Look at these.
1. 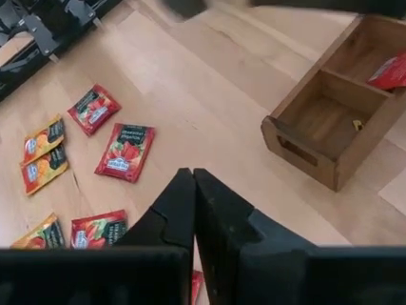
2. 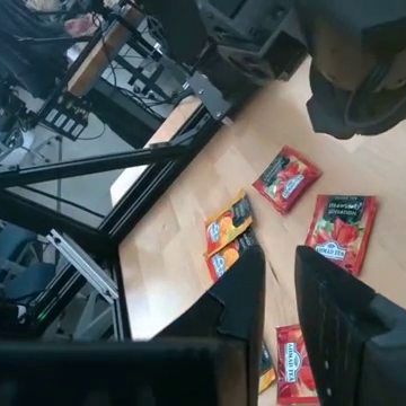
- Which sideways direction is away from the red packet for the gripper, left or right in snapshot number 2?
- Left
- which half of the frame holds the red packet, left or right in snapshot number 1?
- Left
